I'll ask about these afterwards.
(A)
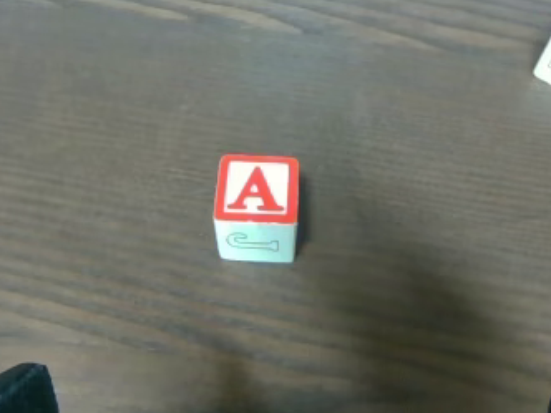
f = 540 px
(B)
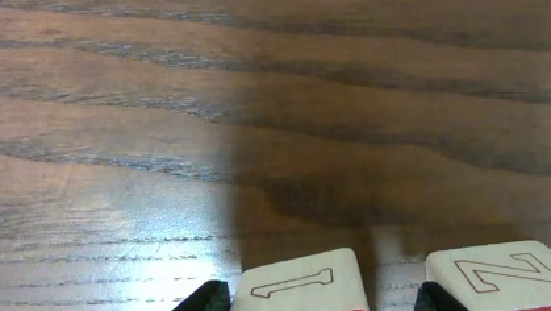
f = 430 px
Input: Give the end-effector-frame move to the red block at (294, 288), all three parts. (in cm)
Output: 0.4 to the left / 0.6 up / 0.1 back
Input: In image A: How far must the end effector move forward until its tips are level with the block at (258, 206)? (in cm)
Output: 10.3
